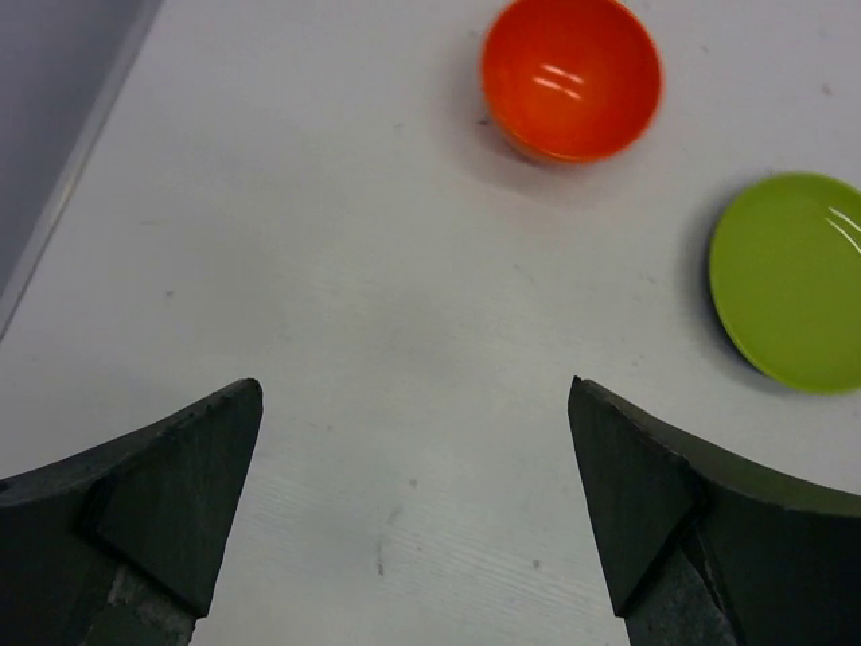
How far ahead along the tool axis is the green plate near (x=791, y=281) from the TCP, in centimetres?
18.0 cm
gap between jaw tips and the bowl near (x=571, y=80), in centimetres?
28.7 cm
sideways offset the green plate vs gripper
Measure in centimetres.
right by 25.3 cm
